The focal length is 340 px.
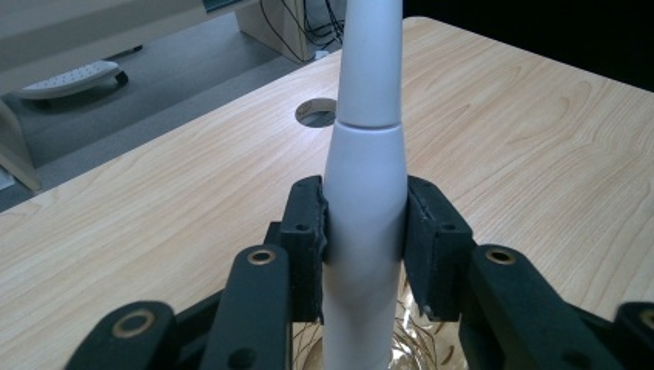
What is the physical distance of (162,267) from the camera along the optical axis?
9.21 inches

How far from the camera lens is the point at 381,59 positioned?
0.08 metres

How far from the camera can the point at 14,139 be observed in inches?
48.03

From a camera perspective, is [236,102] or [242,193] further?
[236,102]

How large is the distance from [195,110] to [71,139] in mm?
483

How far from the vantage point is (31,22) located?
91.2cm

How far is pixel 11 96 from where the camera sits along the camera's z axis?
1.55 metres

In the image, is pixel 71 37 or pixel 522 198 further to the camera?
pixel 71 37

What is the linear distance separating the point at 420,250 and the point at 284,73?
1.53 meters

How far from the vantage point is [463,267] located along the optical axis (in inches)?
2.99

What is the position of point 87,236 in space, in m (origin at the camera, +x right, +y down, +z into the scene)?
(-0.186, 0.040, 0.257)

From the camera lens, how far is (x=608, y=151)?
274 millimetres

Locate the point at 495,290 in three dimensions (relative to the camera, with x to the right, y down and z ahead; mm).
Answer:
(30, 19, 60)

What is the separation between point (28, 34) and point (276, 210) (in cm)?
111.6

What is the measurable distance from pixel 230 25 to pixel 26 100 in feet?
3.41

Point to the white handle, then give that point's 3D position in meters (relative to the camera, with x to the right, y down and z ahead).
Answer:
[366, 208], at (0.010, 0.006, 0.088)

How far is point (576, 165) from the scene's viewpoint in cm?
26.7

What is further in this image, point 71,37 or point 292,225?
point 71,37
